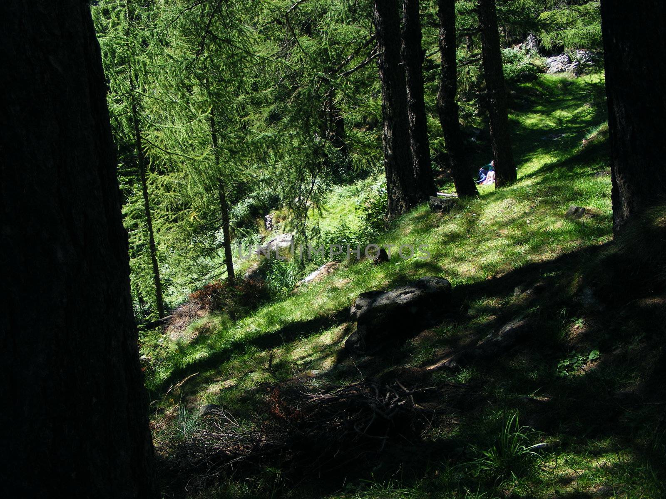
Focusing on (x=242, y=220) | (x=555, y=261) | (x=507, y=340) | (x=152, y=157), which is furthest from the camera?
(x=242, y=220)

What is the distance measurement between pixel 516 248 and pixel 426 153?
4.83m

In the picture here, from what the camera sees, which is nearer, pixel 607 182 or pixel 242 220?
pixel 607 182

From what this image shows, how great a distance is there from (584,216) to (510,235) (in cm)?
101

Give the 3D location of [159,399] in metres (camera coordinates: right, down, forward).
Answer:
(-2.28, 1.97, 6.95)

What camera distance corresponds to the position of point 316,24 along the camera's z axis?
1482cm

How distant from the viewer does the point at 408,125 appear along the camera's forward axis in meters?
11.3

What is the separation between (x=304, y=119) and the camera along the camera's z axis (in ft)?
39.8

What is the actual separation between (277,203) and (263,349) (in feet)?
49.1

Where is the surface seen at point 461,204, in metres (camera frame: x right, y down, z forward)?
(2.35, -0.82, 9.62)

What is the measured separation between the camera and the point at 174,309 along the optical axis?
14906mm

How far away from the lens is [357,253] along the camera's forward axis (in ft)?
34.7

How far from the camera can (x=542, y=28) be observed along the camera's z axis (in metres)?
14.5

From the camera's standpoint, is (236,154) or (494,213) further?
(236,154)

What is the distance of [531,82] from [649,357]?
25500 mm

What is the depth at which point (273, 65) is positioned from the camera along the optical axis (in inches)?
496

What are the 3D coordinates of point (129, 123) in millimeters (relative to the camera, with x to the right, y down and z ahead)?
(-3792, -2348, 9852)

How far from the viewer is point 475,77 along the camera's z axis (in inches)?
637

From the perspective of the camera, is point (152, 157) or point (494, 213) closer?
point (494, 213)

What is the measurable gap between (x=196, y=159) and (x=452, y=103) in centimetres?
519

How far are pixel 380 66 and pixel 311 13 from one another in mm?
3694

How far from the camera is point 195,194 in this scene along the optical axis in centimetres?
1183

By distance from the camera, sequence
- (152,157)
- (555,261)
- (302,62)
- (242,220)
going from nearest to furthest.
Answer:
(555,261), (152,157), (302,62), (242,220)
